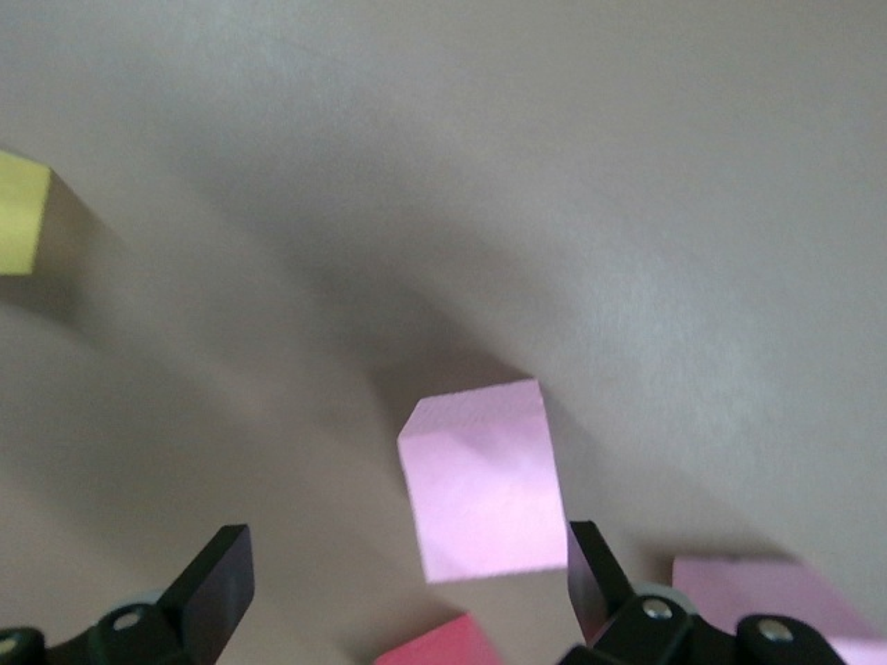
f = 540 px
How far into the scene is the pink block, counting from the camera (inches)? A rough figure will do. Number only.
8

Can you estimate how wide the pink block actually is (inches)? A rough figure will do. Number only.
2

